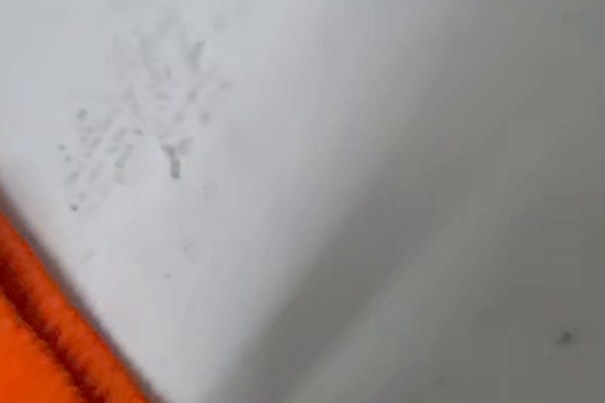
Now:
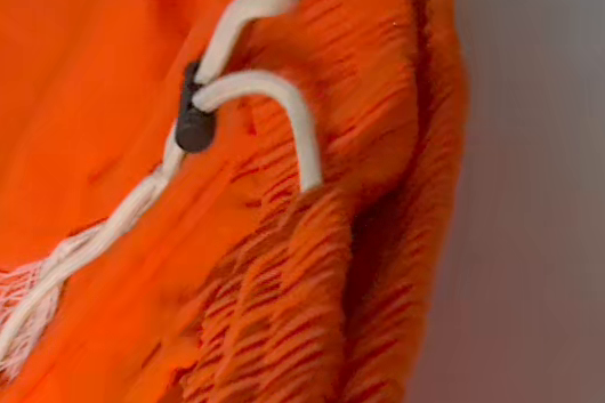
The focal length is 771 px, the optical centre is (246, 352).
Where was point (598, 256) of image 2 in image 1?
out of view
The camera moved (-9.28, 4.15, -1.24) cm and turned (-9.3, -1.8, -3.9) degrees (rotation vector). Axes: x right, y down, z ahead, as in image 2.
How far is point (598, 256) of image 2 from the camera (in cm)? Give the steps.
Same point in image 1: out of view, so can't triangulate
Depth ≈ 16.3 cm
